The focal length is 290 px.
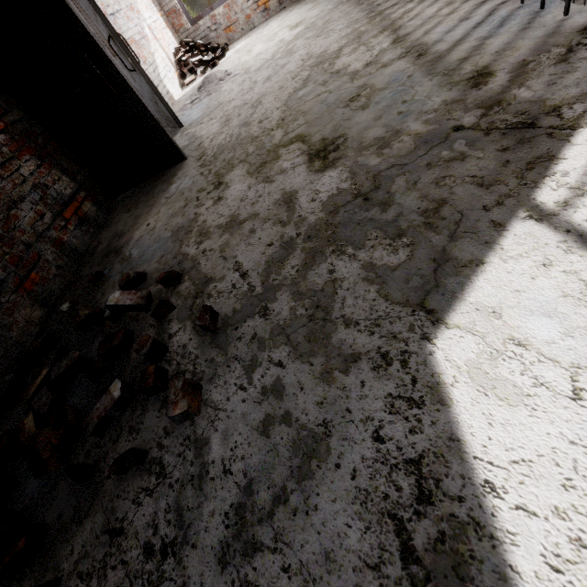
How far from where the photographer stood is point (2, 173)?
279 cm

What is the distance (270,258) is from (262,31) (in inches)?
294

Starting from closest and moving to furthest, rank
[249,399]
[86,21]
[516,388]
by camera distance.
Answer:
[516,388], [249,399], [86,21]

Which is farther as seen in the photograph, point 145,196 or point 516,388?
point 145,196

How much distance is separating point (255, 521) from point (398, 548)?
0.47 m

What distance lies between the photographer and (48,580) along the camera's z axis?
1.23 metres

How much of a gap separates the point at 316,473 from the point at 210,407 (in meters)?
0.59

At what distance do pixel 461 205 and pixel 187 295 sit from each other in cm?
168

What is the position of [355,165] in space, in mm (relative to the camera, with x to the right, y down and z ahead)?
(422, -871, 1999)

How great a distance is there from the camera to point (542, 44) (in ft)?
6.15

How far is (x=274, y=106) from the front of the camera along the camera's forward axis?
3.39 metres

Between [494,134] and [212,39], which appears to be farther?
[212,39]

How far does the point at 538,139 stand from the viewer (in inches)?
56.8

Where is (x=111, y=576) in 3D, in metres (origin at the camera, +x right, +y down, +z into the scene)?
(-0.70, 1.08, 1.12)

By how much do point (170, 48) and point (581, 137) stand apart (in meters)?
8.54

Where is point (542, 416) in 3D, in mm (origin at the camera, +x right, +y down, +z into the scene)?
(723, 358, 853)

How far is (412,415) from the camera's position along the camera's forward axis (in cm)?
100

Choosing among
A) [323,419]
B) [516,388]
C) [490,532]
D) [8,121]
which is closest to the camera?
[490,532]

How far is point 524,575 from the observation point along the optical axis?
2.31 feet

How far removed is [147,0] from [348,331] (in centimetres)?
915

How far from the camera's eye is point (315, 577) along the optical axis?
2.84ft

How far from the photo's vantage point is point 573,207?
1.17 meters

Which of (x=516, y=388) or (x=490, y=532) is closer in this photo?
(x=490, y=532)
